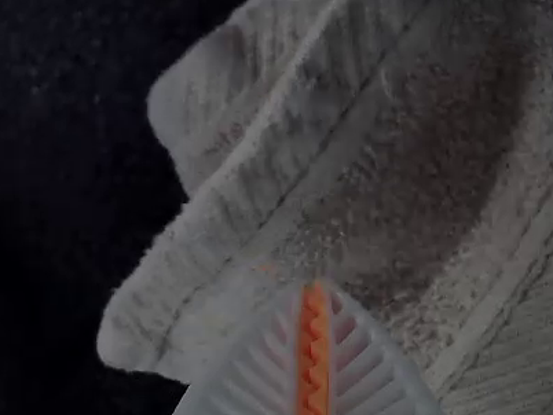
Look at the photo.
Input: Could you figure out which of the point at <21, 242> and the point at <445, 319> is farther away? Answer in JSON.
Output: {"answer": "point at <21, 242>"}
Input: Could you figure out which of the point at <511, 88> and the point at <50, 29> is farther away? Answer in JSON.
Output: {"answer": "point at <50, 29>"}
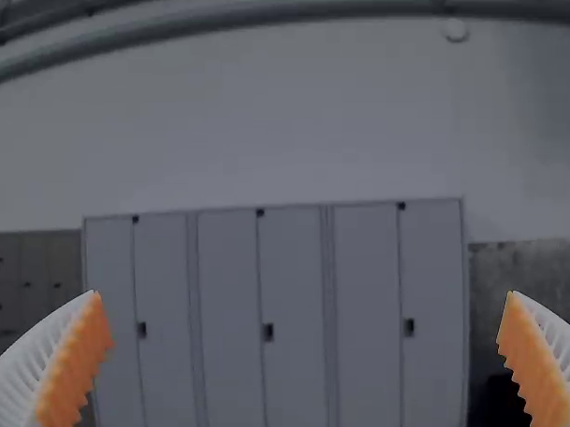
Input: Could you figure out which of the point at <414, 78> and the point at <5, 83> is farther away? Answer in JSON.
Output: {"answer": "point at <5, 83>"}
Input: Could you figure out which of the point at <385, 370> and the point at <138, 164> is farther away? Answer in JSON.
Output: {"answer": "point at <138, 164>"}
